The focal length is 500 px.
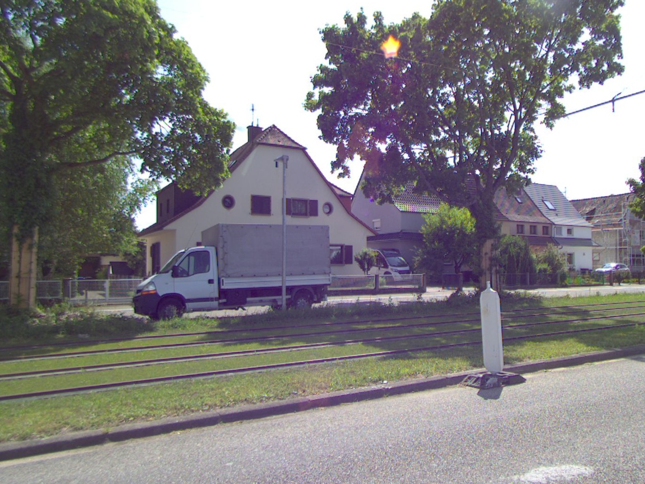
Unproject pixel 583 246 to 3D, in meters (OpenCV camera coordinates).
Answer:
(28.23, 0.46, 52.11)

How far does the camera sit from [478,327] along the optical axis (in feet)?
21.9

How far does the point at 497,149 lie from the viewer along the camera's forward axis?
2464 centimetres

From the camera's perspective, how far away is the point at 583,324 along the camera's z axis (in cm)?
1200

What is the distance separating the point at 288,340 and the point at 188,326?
10.6ft

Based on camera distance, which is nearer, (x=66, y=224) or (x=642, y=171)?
(x=66, y=224)

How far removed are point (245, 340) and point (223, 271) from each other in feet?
17.4

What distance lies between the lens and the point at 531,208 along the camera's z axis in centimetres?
5048

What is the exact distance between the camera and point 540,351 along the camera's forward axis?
7.86 m

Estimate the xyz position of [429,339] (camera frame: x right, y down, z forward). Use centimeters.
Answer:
(213, 186, 975)

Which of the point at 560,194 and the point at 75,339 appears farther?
the point at 560,194

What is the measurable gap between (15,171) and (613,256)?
59.0 m

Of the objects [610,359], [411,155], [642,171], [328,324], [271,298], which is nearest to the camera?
[610,359]

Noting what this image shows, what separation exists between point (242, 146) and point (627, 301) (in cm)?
2396

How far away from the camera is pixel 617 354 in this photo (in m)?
8.08

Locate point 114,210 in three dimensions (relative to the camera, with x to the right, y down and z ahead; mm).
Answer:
(-8528, -1225, 21273)

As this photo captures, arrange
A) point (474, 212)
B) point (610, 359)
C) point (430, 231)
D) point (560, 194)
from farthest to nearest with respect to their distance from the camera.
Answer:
point (560, 194) → point (430, 231) → point (474, 212) → point (610, 359)

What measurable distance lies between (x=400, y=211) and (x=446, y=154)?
49.7 feet

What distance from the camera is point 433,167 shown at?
2096cm

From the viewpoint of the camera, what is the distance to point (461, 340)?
9450 millimetres

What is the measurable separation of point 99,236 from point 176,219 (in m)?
6.53

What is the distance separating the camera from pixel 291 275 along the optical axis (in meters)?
16.1

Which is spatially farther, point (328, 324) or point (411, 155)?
point (411, 155)
